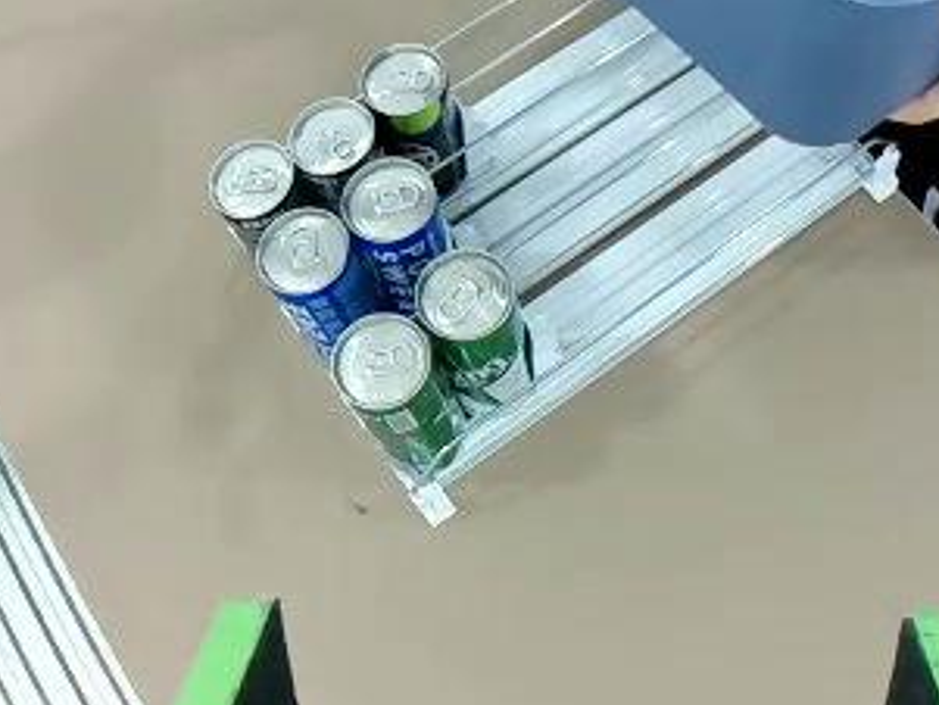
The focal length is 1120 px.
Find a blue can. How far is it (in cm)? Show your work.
Location: (391, 207)
Opposite edges: (364, 251), (441, 216)
Apparent size = √((441 - 364)² + (251 - 216)²) = 85 px
Physical size ≈ 4.5 cm
Depth = focal length · physical size / apparent size = 1120 · 4.5 / 85 = 59.3 cm
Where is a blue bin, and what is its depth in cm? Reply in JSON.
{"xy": [818, 20], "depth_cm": 39.2}
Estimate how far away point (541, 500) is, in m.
0.67
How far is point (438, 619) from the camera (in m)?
0.65
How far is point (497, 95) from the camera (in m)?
0.78
